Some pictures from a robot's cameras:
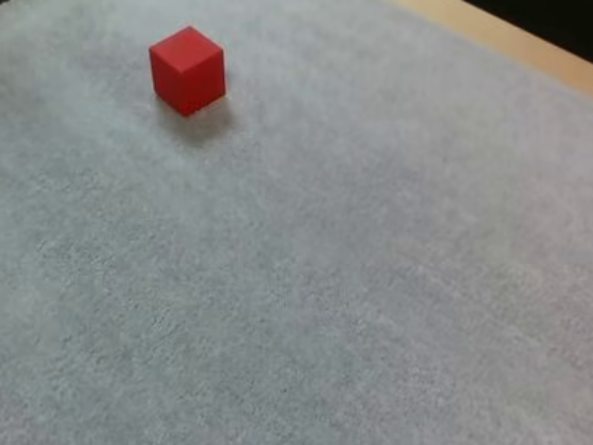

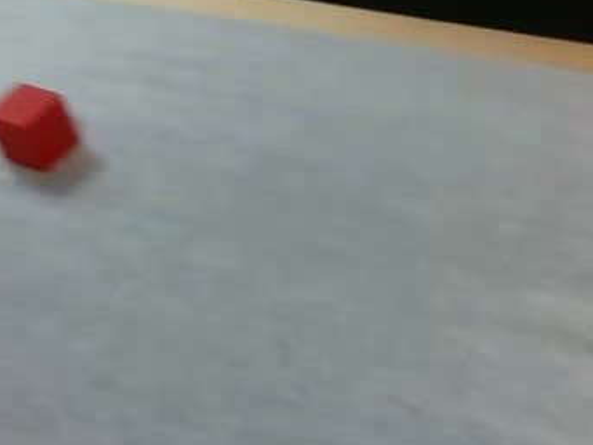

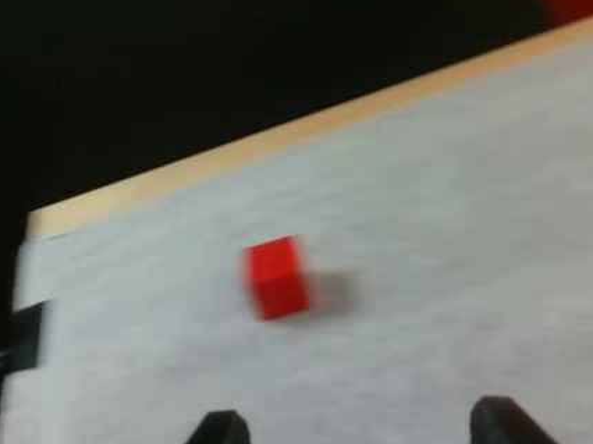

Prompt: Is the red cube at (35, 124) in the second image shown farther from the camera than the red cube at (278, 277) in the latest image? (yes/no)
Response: yes

